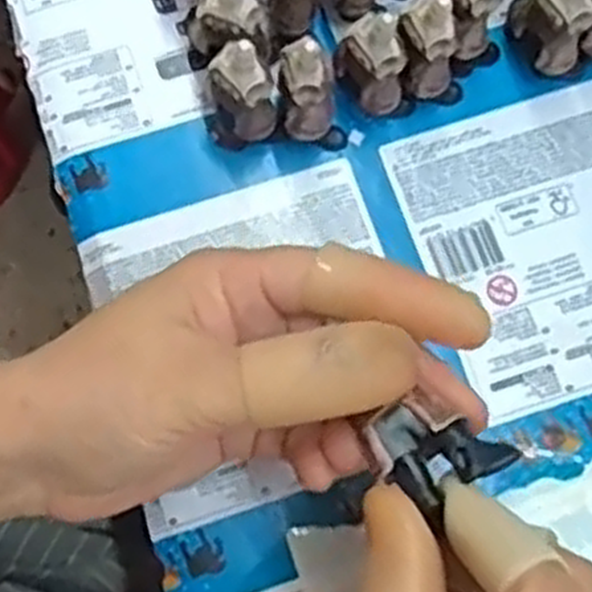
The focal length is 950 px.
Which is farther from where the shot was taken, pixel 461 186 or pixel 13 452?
pixel 461 186

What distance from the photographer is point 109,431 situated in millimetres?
258

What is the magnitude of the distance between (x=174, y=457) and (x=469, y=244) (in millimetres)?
144

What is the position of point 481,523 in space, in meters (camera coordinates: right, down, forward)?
(0.046, 0.056, 0.250)

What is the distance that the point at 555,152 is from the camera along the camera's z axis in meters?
0.37

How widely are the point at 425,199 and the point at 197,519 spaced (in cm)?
14.2

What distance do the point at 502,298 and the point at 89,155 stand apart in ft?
0.53

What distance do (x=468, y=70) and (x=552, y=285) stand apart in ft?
0.29

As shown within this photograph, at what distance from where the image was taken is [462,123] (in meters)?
0.36

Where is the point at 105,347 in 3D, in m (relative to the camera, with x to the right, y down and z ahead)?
(-0.054, 0.014, 0.267)

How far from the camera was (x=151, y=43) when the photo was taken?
1.185ft

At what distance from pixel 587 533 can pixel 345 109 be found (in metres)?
0.17

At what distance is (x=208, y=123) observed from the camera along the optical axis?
14.16 inches

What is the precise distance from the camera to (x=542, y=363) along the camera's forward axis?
0.35 m

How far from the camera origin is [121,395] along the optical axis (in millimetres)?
258

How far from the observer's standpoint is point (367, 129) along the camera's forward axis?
363 millimetres

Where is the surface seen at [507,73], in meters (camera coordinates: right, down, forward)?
(0.082, -0.087, 0.370)

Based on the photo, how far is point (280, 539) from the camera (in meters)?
0.34

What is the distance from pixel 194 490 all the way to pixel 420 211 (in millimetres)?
130
